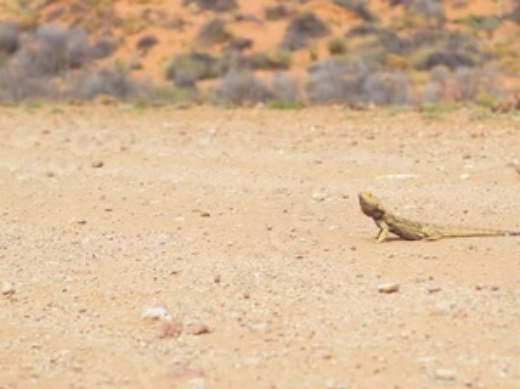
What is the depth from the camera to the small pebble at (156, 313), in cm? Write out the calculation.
Edges: (141, 316), (171, 316)
True size parallel to the image plane ≈ 15.3 cm
Apparent size = 171 - 141 = 30 px
Focal length ≈ 1050 px
Distance = focal length × true size / apparent size = 1050 × 15.3 / 30 = 535.5 cm
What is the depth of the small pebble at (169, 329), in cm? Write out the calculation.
Edges: (157, 329), (183, 329)
True size parallel to the image plane ≈ 12.2 cm
Apparent size = 183 - 157 = 26 px
Distance = focal length × true size / apparent size = 1050 × 12.2 / 26 = 492.7 cm
